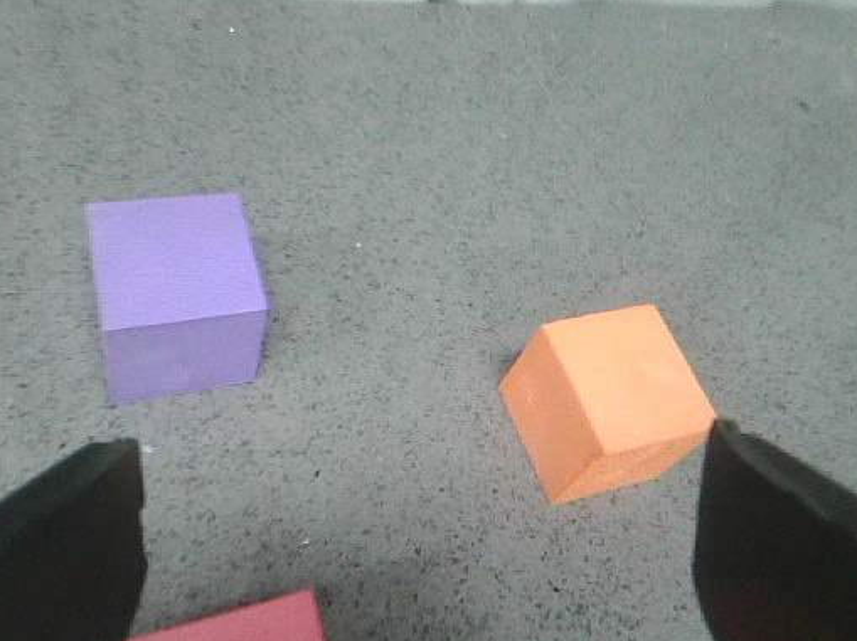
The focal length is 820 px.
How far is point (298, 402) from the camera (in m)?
0.370
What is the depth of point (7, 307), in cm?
36.3
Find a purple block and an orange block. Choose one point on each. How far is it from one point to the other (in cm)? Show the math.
Purple block: at (179, 286), depth ≈ 32.0 cm
Orange block: at (606, 402), depth ≈ 33.7 cm
Offset in the image plane ≈ 17.6 cm
Depth offset = 33.7 − 32.0 = 1.7 cm
Distance = √(offset in the image plane² + depth offset²) = √(17.6² + 1.7²) = 17.7 cm
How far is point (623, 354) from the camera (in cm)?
35.4
